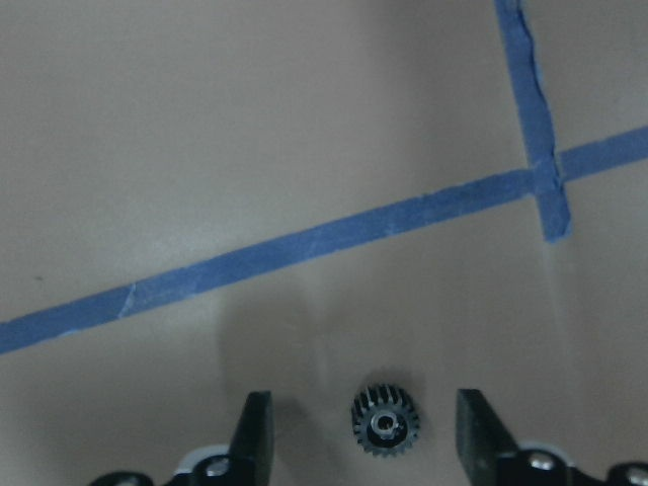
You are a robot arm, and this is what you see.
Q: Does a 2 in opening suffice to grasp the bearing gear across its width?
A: Yes.
